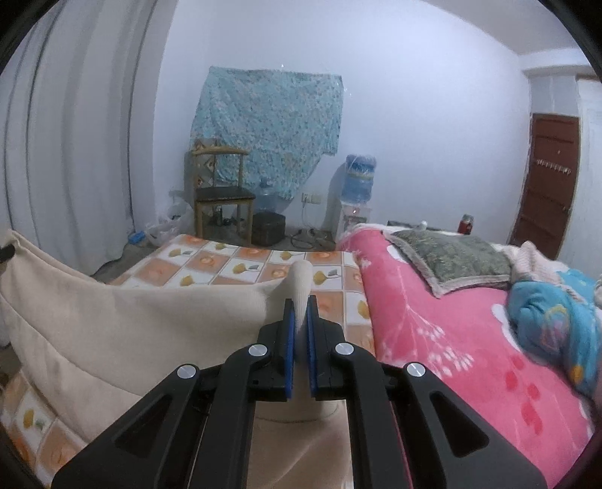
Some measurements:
[request] Is the spot at pixel column 257, row 363 nearer to the point the photo was taken from than the pink floral blanket at column 452, row 338? (Y/N)
[reply] Y
[request] What's the distance to the spot at pixel column 408, row 88 from the camera position?
[reply] 1.493 meters
[request] depth of the spot at pixel column 302, row 195
[reply] 2.021 meters
[request] Judging from the image, how far is the pink floral blanket at column 452, row 338 from the grey pillow at column 452, row 259?
[reply] 0.259 meters
